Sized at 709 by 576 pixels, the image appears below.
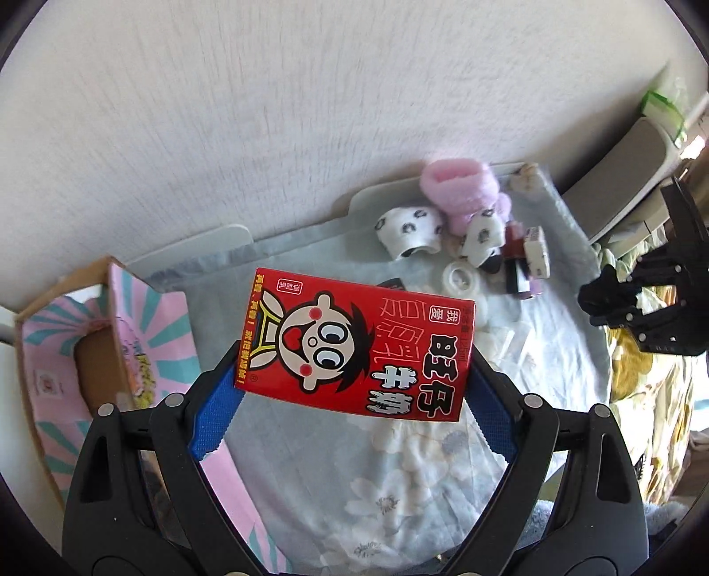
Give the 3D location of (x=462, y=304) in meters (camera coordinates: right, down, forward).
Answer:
(0.041, 0.010, 0.098)

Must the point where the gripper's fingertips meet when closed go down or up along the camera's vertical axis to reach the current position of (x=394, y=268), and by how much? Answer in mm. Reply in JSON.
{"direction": "up", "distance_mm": 45}

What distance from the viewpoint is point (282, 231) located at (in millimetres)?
281

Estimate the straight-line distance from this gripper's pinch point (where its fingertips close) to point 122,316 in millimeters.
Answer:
156

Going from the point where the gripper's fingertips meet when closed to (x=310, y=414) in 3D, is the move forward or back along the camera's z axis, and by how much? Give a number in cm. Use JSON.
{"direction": "forward", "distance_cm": 9.0}

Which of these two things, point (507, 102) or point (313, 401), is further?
point (507, 102)

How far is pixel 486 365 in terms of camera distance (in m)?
0.090

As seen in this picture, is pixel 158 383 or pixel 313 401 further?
pixel 158 383

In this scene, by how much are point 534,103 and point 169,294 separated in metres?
0.430

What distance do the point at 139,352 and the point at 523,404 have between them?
0.213 meters

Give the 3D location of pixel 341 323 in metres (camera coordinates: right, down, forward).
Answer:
(-0.004, 0.016, 0.096)

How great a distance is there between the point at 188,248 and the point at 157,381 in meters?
0.135

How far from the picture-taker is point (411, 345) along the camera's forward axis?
0.094 metres

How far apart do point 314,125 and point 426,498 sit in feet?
1.116

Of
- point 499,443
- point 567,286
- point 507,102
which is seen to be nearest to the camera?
point 499,443

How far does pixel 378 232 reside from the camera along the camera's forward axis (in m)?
0.276

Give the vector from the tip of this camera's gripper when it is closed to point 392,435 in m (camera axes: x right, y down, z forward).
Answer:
(0.036, 0.109, 0.090)

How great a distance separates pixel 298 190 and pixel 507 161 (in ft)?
0.924

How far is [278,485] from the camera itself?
191mm

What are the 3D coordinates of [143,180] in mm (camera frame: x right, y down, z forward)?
(-152, -71, 145)

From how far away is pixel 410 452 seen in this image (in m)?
0.215

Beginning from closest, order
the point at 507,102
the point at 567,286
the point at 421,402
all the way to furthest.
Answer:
1. the point at 421,402
2. the point at 507,102
3. the point at 567,286

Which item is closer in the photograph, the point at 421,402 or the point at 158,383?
the point at 421,402

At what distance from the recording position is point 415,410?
8.8cm

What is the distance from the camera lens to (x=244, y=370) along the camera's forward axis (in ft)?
0.299

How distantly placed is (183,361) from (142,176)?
0.153 meters

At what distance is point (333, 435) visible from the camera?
0.216 meters
